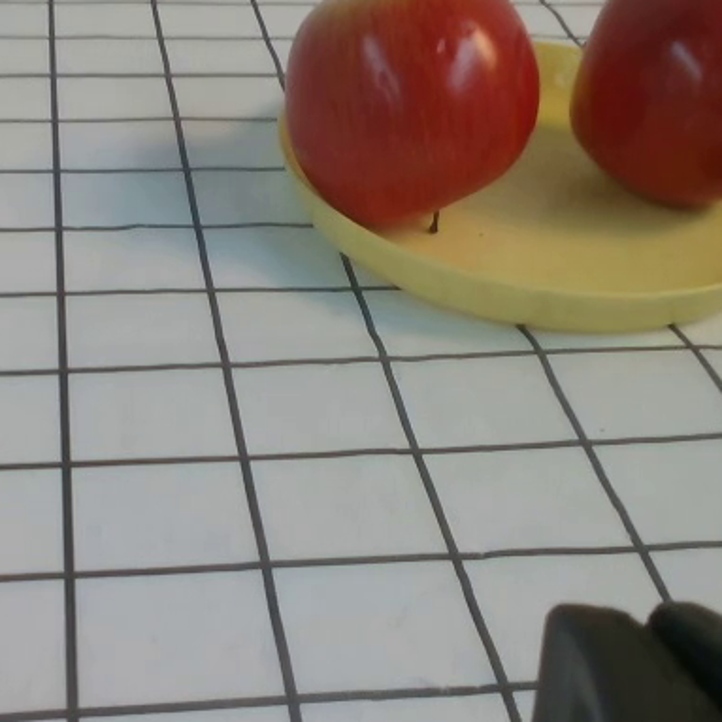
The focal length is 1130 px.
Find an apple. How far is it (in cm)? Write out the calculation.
Position in the image: (413, 85)
Opposite edges: (285, 105), (538, 105)
Size in pixels = 538 - 285 = 253 px
Actual size ~ 7.9 cm
Distance = focal length * actual size / size in pixels = 1130 * 7.9 / 253 = 35.3 cm
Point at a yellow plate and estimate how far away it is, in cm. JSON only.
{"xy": [545, 264], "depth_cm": 37.7}
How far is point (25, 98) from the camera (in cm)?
45.7
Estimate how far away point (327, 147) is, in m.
0.36
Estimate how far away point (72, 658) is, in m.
0.26
